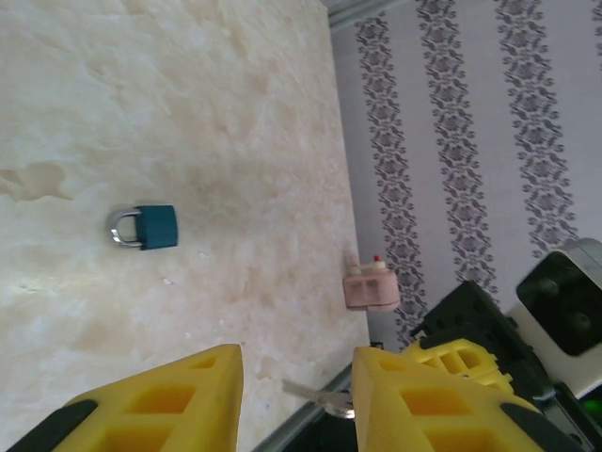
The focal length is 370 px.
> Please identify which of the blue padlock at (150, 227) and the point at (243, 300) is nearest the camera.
The blue padlock at (150, 227).
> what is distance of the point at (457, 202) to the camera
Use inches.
28.4 inches.
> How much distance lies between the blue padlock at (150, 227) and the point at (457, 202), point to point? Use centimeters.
60.6 centimeters.
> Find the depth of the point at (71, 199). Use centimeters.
26.7 centimeters.
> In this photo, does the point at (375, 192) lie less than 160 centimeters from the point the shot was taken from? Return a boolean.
True
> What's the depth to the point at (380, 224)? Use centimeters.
79.9 centimeters.
